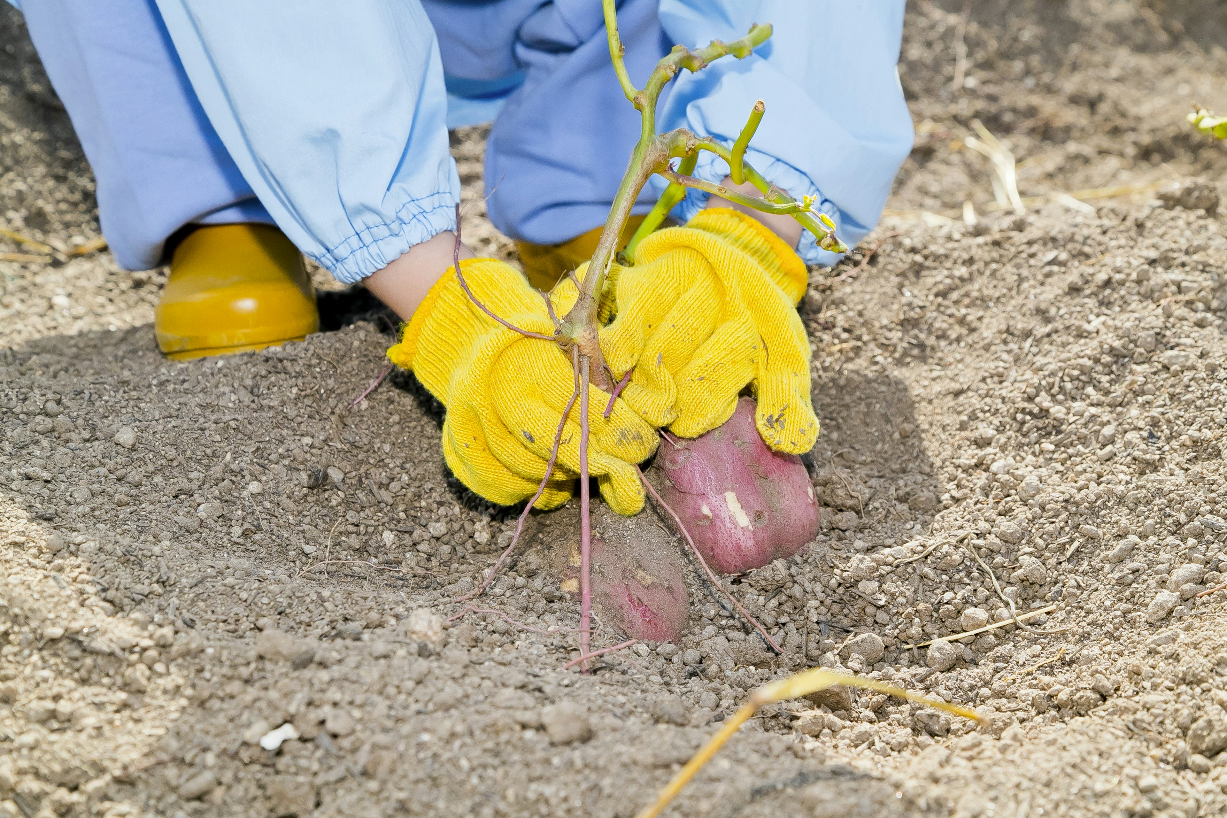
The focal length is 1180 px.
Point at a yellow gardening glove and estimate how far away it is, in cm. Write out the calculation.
Position in the image: (515, 391)
Opposite edges: (429, 293), (619, 512)
Span in the image = √((619 − 429)² + (512 − 293)²) = 290 px
Actual span ≈ 15.0 cm
Distance = focal length × actual span ÷ span in the image = 1180 × 15.0 ÷ 290 = 61.0 cm
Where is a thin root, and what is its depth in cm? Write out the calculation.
Position in the image: (537, 492)
Opposite edges: (466, 600), (577, 350)
Span in the image = √((577 − 466)² + (600 − 350)²) = 274 px
Actual span ≈ 13.7 cm
Distance = focal length × actual span ÷ span in the image = 1180 × 13.7 ÷ 274 = 59.0 cm
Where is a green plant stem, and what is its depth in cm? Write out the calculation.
Position in the image: (636, 177)
Opposite edges: (591, 375), (680, 48)
Span in the image = √((680 − 591)² + (375 − 48)²) = 339 px
Actual span ≈ 16.7 cm
Distance = focal length × actual span ÷ span in the image = 1180 × 16.7 ÷ 339 = 58.1 cm
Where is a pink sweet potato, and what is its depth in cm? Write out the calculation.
Position in the image: (739, 494)
Opposite edges: (677, 438), (795, 552)
Span in the image = √((795 − 677)² + (552 − 438)²) = 164 px
Actual span ≈ 8.9 cm
Distance = focal length × actual span ÷ span in the image = 1180 × 8.9 ÷ 164 = 64.0 cm
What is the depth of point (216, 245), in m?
0.77
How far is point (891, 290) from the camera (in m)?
0.84
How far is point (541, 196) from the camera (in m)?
0.81
